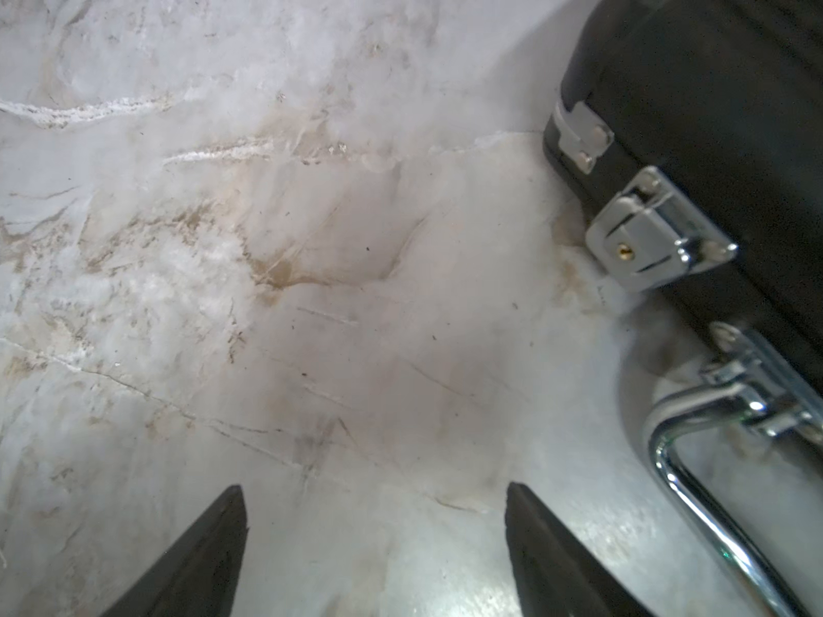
In order to align with the black case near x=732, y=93, should the arm translate left or right?
right
How far does the hand need to go straight ahead to be even with the black case? Report lengths in inches. Number only.
0.7
